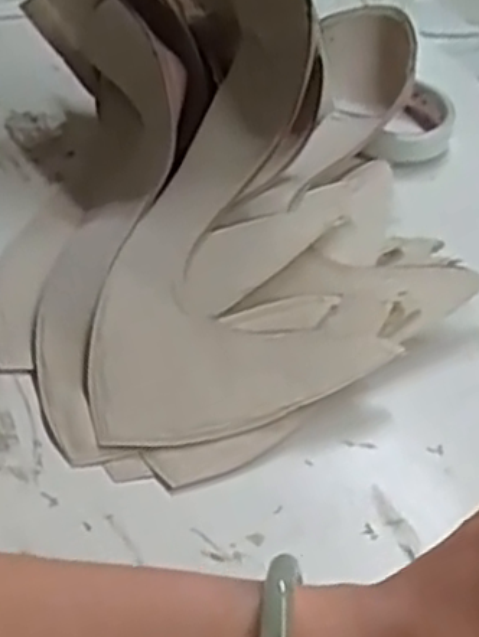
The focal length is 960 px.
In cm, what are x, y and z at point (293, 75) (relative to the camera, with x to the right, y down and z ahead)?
(3.3, -14.6, 59.6)

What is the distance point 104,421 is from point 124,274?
100 mm

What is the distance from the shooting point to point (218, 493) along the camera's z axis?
1.661ft

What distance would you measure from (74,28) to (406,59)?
9.67 inches

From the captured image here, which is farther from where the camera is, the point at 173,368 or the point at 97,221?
the point at 97,221

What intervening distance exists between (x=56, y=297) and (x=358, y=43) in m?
0.328

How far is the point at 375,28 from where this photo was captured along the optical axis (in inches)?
29.51

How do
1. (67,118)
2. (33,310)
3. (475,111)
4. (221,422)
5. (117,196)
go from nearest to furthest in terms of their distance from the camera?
(221,422), (33,310), (117,196), (67,118), (475,111)

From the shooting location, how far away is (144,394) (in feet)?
1.754

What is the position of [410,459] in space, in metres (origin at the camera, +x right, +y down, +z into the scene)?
(0.097, 0.079, 0.535)

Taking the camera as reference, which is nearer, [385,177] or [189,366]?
[189,366]

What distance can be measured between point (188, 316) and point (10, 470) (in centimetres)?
13.4

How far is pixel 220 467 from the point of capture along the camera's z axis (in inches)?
20.28

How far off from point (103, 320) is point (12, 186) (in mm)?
188

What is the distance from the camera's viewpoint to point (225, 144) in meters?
0.612

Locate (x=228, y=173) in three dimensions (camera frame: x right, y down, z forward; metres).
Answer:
(-0.006, -0.088, 0.599)

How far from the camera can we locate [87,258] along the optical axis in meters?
0.611

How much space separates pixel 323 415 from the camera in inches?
21.07

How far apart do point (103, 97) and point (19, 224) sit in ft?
0.439

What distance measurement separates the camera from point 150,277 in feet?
1.892

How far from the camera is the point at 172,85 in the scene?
653 millimetres

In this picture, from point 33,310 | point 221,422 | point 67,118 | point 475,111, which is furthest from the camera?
point 475,111

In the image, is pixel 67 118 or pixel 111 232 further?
pixel 67 118
